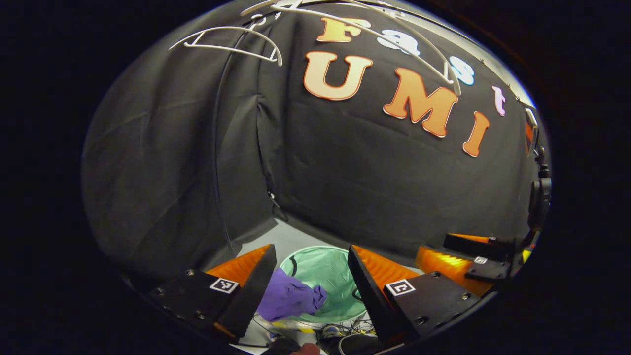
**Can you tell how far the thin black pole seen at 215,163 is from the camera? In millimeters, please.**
About 350 millimeters from the camera.

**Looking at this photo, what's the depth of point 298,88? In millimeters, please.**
Maybe 680 millimeters.

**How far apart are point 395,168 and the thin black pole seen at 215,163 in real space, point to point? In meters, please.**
The distance is about 0.759 meters.

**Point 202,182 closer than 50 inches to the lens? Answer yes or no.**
yes

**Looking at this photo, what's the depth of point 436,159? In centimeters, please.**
62.0 centimeters, roughly.

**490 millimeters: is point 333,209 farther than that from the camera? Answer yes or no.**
yes

